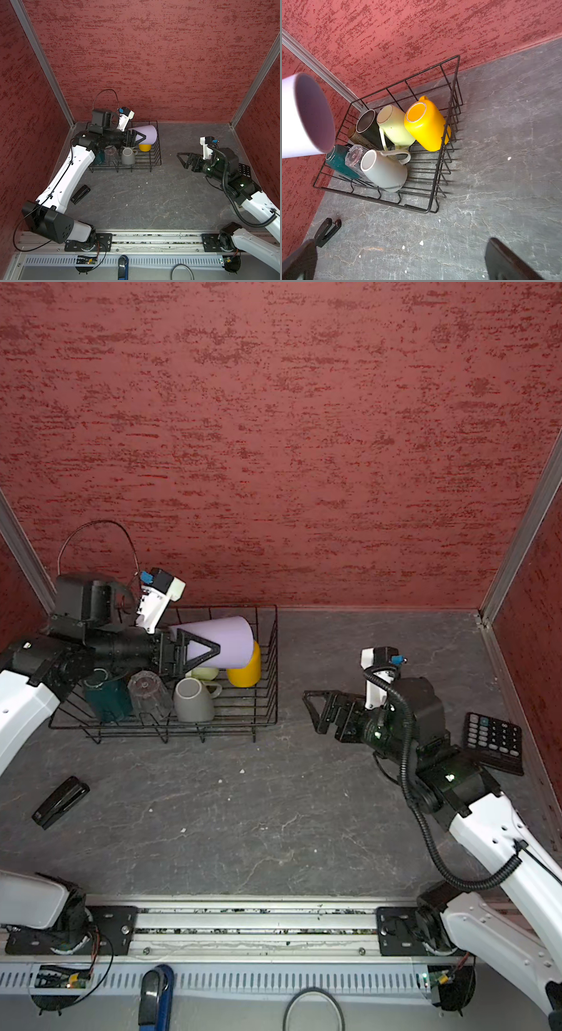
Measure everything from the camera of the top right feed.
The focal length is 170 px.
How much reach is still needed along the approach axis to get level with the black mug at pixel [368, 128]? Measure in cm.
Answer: Something like 40.4 centimeters.
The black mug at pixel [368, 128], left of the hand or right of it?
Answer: left
